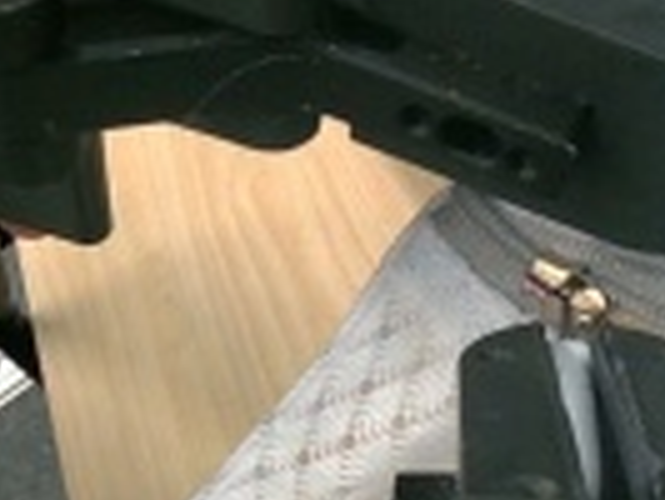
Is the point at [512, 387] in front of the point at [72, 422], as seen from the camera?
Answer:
Yes
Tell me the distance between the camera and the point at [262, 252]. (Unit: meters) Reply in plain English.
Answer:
It's about 0.261 meters away.
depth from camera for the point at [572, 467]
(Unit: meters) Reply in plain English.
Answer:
About 0.093 meters from the camera.
